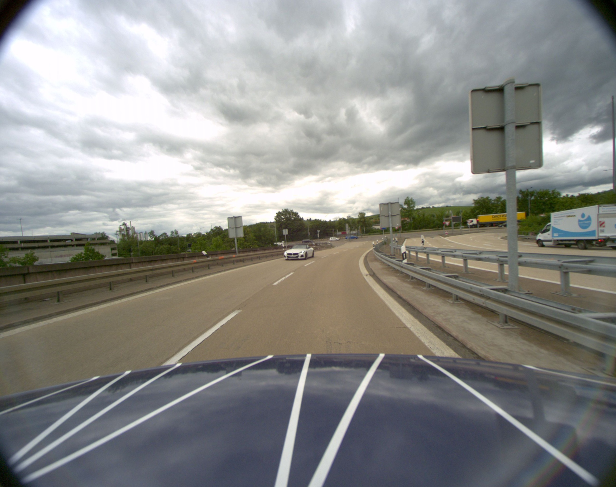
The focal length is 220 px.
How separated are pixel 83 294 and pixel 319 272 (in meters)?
9.12

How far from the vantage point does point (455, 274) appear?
718 centimetres

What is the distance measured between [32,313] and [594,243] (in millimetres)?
27849

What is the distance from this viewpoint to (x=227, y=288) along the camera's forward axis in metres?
7.96

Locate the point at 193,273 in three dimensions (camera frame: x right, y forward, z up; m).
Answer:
(-5.80, 10.87, -1.40)

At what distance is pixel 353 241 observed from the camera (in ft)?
202

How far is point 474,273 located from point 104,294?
12725 mm

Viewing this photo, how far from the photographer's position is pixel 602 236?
13.9 m

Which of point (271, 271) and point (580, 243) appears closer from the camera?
point (271, 271)

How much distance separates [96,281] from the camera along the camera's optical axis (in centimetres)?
620

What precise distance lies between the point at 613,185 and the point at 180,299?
75035 mm

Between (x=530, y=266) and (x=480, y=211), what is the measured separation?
90470mm

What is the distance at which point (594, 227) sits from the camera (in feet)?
47.1

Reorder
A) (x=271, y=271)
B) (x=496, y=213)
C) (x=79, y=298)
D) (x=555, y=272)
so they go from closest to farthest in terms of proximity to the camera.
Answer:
(x=555, y=272), (x=79, y=298), (x=271, y=271), (x=496, y=213)

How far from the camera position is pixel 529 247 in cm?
2050

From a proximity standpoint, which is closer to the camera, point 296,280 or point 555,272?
point 555,272

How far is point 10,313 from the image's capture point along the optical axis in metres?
5.29

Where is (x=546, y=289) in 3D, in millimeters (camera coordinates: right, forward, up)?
(5643, 5148, -1025)

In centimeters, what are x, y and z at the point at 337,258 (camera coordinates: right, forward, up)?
(261, 2001, -112)

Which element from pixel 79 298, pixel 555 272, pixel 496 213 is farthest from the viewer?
pixel 496 213

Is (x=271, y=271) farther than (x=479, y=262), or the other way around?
(x=271, y=271)

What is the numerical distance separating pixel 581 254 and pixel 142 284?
23.3 metres

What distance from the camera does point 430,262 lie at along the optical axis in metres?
10.8
